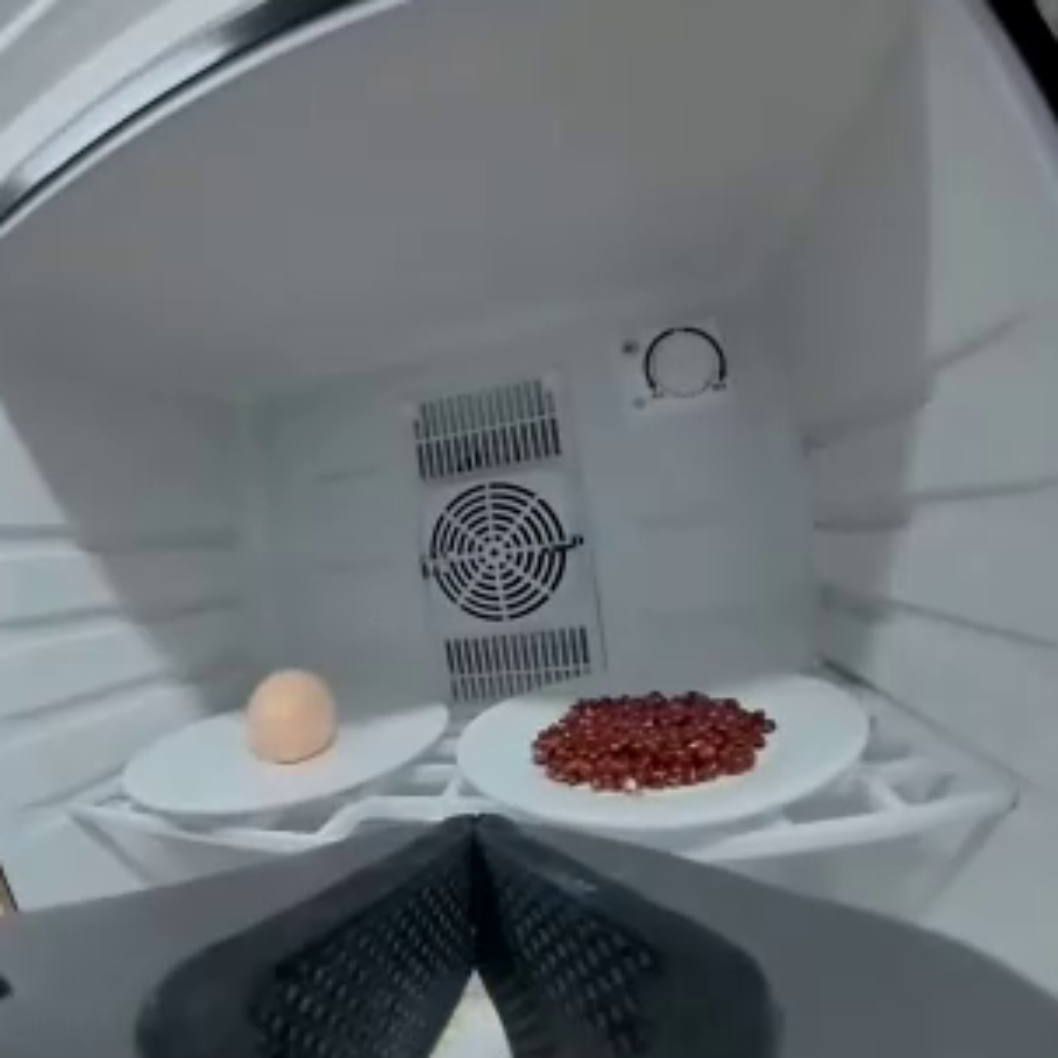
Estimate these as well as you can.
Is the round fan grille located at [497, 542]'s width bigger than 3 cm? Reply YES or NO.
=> YES
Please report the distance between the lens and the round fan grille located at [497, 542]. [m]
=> Approx. 0.309 m
